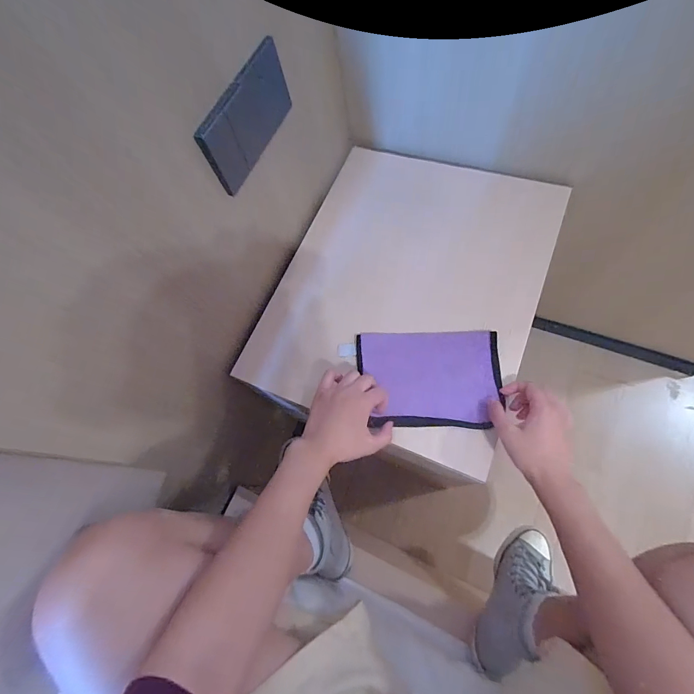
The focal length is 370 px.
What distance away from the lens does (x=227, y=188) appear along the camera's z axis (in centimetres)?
45.1

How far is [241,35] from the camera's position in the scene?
0.396 meters

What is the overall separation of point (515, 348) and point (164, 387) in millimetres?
471

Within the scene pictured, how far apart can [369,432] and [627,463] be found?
83.4cm

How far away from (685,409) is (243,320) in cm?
107.8

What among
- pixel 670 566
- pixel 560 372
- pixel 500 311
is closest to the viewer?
pixel 670 566

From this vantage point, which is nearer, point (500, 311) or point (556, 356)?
point (500, 311)

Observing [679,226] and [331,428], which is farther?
[679,226]

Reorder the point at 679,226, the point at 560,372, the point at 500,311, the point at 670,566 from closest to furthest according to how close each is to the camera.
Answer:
the point at 670,566, the point at 500,311, the point at 679,226, the point at 560,372

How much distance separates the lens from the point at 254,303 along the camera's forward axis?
0.584m

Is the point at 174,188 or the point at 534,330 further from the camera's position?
the point at 534,330

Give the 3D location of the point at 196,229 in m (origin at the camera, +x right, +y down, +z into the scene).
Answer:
(-0.173, -0.135, 0.425)

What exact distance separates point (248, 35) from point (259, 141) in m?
0.105

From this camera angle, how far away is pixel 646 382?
95.7 centimetres

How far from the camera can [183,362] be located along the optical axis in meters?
0.466

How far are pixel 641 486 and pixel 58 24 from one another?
1235 millimetres

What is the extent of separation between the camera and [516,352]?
526 mm

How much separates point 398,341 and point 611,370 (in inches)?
31.37

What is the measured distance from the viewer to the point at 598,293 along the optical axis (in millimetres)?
992

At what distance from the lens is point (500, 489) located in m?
0.915

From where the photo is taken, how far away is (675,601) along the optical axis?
1.096 ft

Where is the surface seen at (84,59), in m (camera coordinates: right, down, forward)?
(-0.186, -0.204, 0.261)

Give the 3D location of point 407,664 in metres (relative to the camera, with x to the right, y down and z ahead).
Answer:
(0.080, 0.415, 0.482)
